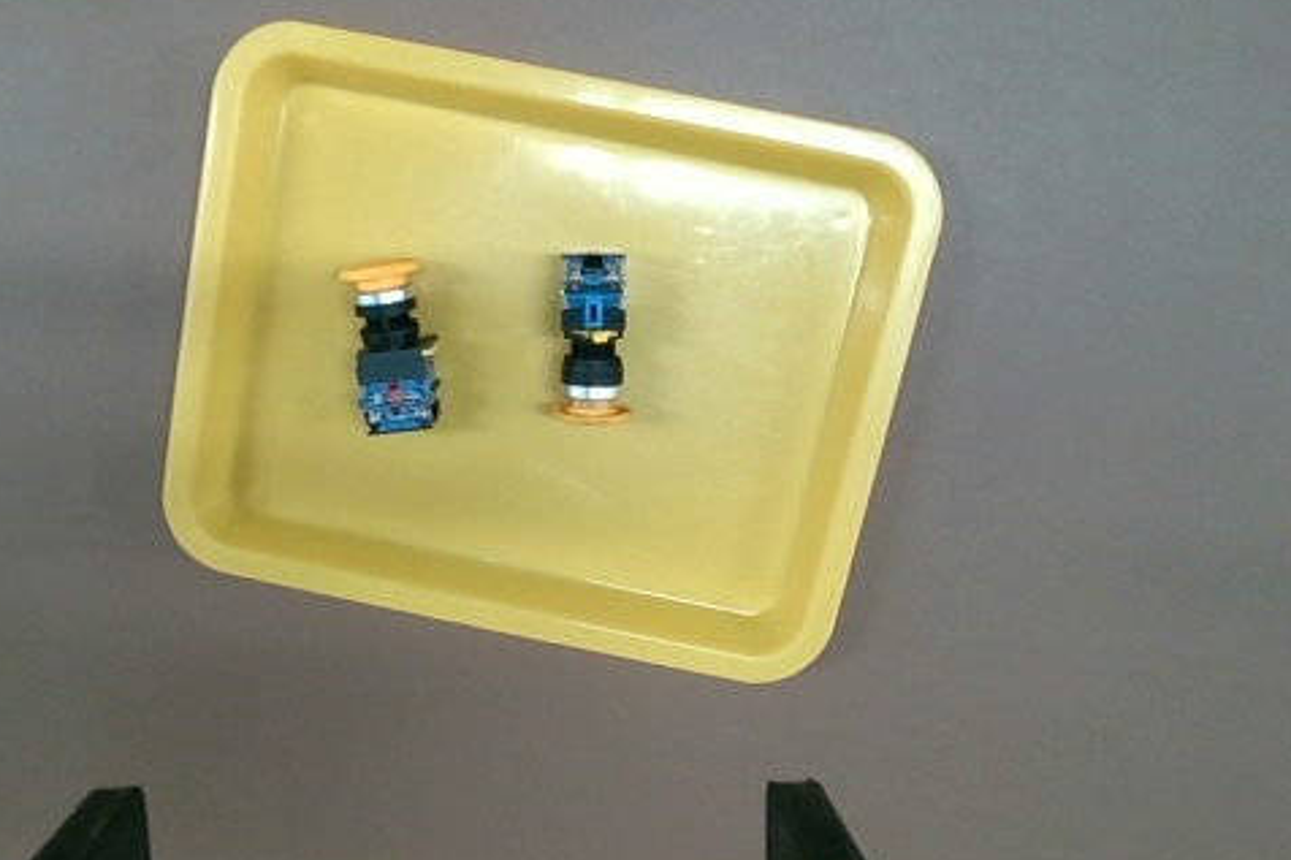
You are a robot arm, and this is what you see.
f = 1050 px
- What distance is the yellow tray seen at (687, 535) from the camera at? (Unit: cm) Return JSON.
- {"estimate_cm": 52.7}
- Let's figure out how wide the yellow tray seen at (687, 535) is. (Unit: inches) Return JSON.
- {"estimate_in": 13.0}
